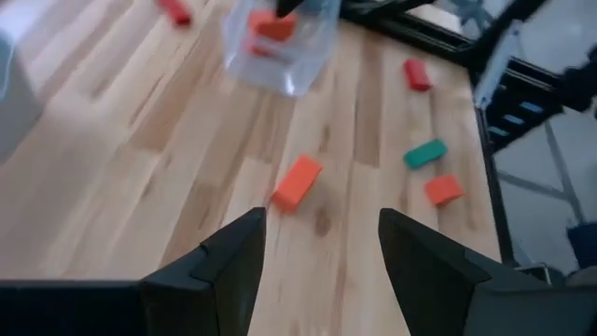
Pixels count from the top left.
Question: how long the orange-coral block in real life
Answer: 0.069 meters

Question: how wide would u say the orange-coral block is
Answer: 0.030 meters

